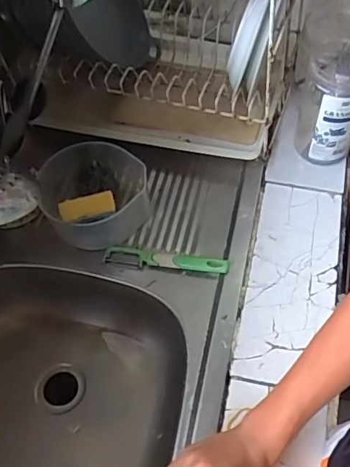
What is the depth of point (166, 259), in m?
0.667
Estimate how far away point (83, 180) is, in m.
0.649
